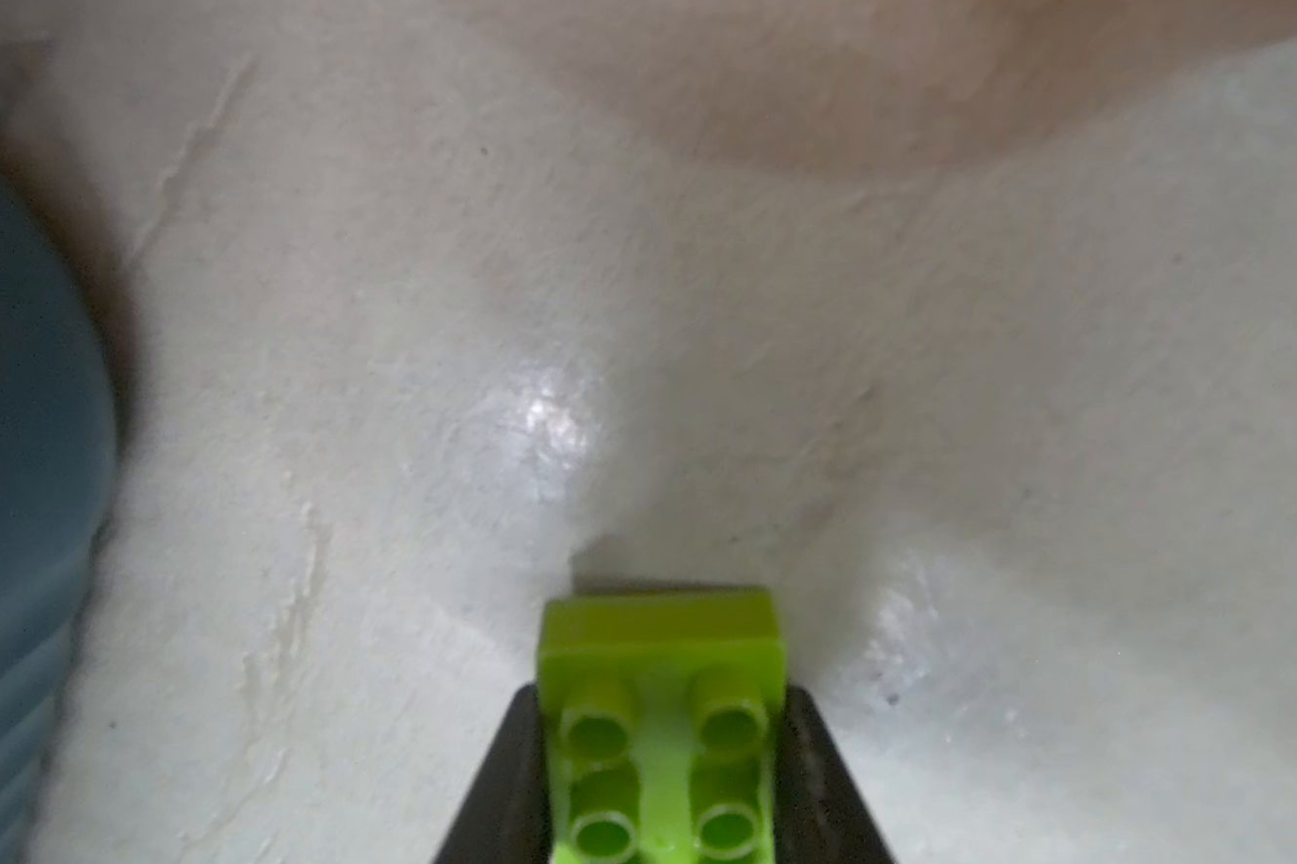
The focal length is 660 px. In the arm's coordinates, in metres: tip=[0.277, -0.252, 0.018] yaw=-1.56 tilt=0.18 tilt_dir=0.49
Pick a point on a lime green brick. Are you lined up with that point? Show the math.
Lime green brick: pixel (660, 763)
Where the gripper would land: (684, 729)
Error right in the picture: about -0.002 m
Error up in the picture: about 0.006 m, after correcting for the viewing angle (in raw pixels, the point is below the landing spot)
Picture right, in the arm's axes = (cos(yaw), sin(yaw)) = (cos(-1.56), sin(-1.56)) = (0.011, -1.000)
Picture up, in the arm's axes = (-sin(yaw), cos(yaw)) = (1.000, 0.011)
Move = error right * picture right + error up * picture up = -0.002 * (0.011, -1.000) + 0.006 * (1.000, 0.011) = (0.006, 0.002) m
Goal = tip + move = (0.277, -0.252) + (0.006, 0.002) = (0.283, -0.250) m
Length of the move = sqrt(0.006^2 + 0.002^2) = 0.006 m
Lined up (within 0.02 m)? 0.006 < 0.02, so yes
